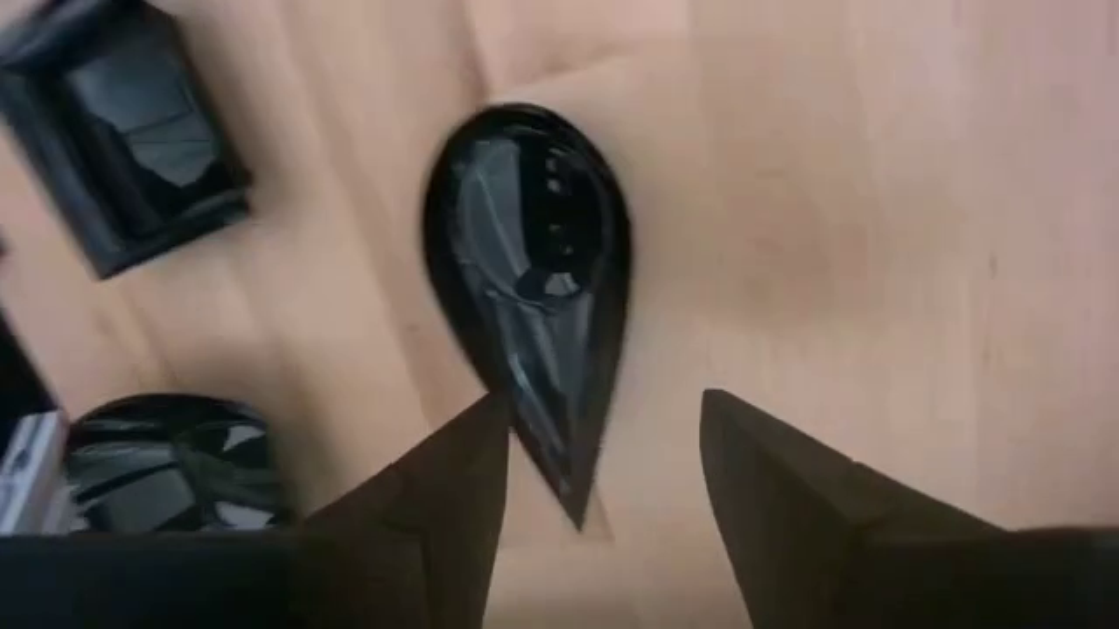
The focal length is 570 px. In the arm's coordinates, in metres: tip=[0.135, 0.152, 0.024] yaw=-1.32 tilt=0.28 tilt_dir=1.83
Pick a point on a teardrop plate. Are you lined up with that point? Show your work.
Teardrop plate: pixel (530, 287)
Going straight down, the gripper lands at: (637, 347)
Error right in the picture ~ -0.022 m
Error up in the picture ~ 0.017 m
Picture right, in the arm's axes = (cos(yaw), sin(yaw)) = (cos(-1.32), sin(-1.32)) = (0.248, -0.969)
Picture up, in the arm's axes = (-sin(yaw), cos(yaw)) = (0.969, 0.248)
Move = error right * picture right + error up * picture up = -0.022 * (0.248, -0.969) + 0.017 * (0.969, 0.248) = (0.011, 0.026) m
Goal = tip + move = (0.135, 0.152) + (0.011, 0.026) = (0.146, 0.178) m
Length of the move = sqrt(0.011**2 + 0.026**2) = 0.028 m
Lined up (within 0.02 m)? 0.028 >= 0.02, so no
